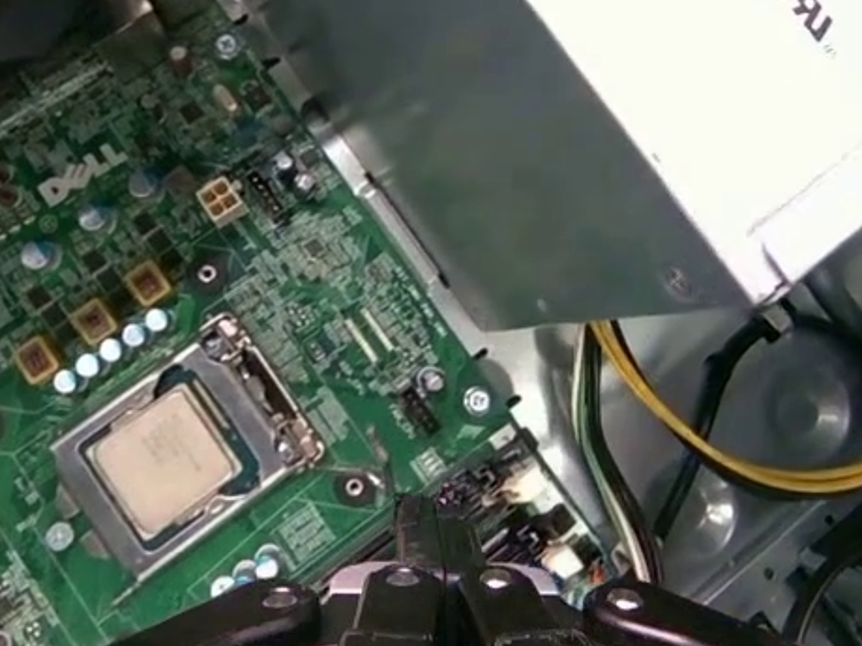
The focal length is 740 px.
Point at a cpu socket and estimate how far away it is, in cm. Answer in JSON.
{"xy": [169, 461], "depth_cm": 20.5}
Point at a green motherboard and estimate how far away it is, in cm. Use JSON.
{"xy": [135, 236], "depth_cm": 22.0}
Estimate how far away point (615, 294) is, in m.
0.121
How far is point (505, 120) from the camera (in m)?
0.117
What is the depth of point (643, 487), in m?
0.233
